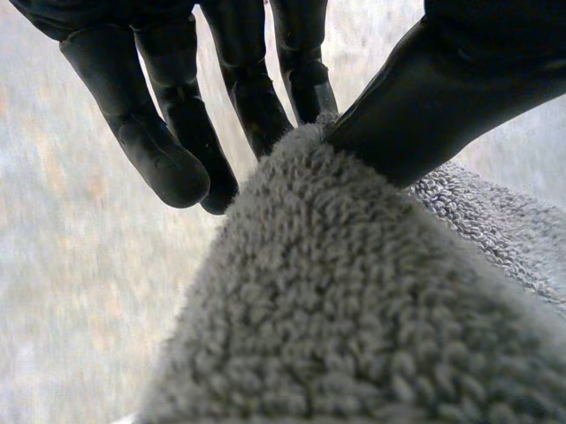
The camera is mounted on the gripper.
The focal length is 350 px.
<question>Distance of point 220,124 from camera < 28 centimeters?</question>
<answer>nope</answer>
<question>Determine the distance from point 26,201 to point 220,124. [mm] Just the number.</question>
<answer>353</answer>
